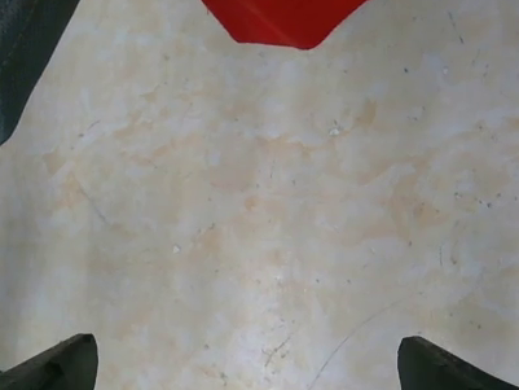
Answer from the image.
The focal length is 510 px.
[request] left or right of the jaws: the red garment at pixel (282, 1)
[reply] right
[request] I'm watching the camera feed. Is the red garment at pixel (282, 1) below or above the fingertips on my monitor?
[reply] above
